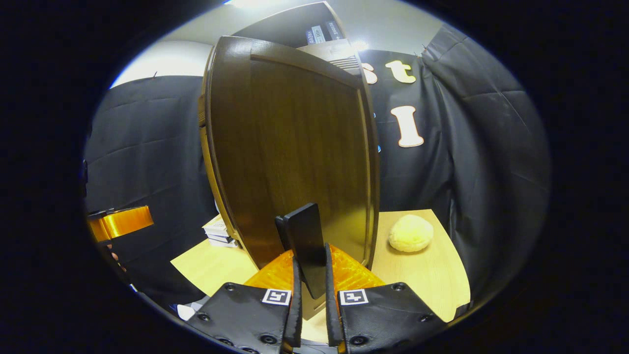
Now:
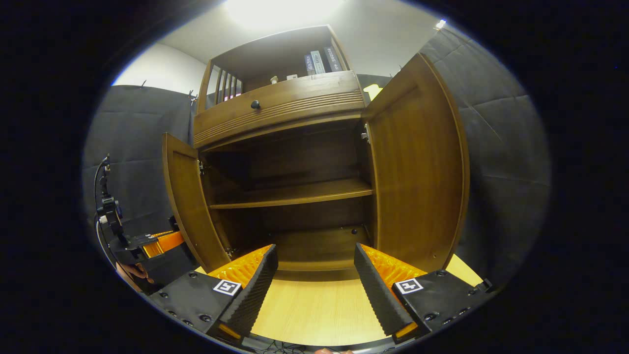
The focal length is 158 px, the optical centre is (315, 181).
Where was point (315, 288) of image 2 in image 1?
hidden
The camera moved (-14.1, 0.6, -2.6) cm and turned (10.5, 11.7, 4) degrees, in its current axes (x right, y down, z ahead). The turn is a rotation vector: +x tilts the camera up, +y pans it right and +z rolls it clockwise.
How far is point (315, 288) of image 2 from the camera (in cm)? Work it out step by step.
Same point in image 1: hidden, so can't triangulate
Estimated depth ~ 45.4 cm
